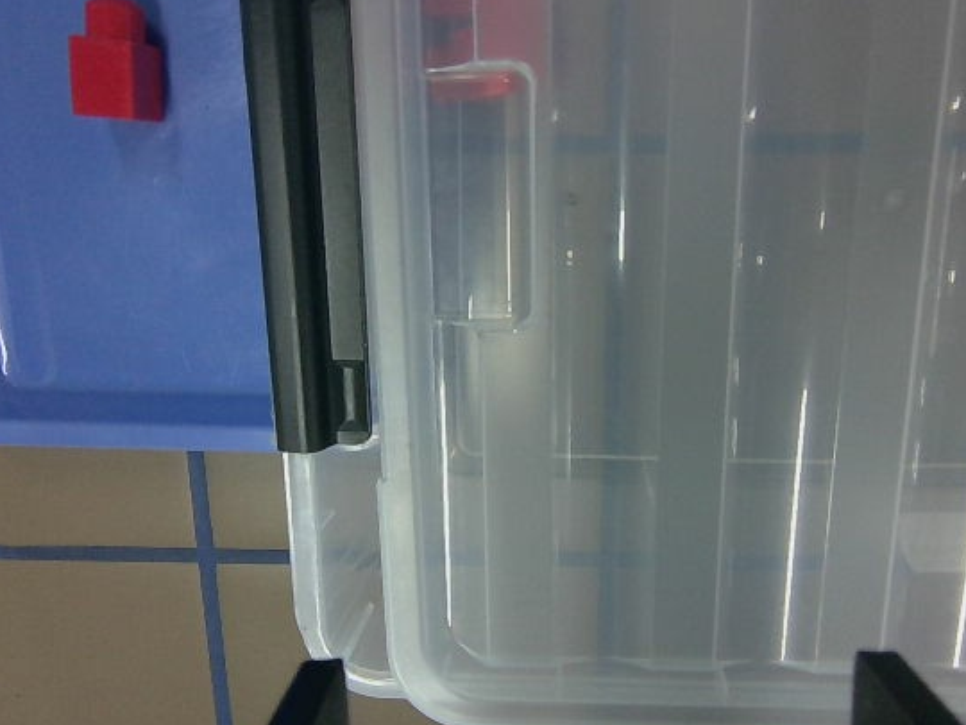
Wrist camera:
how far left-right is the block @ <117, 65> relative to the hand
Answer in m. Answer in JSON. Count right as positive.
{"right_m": -0.212}
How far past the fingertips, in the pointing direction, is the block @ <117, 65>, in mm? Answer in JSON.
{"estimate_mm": 256}
